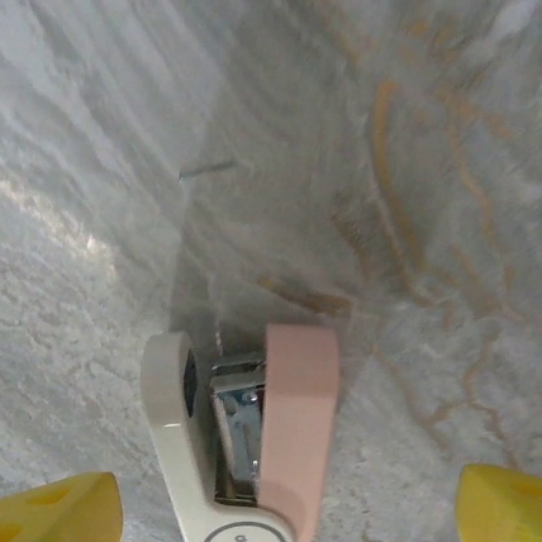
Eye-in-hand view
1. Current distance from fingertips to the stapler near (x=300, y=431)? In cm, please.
approx. 1.7 centimeters
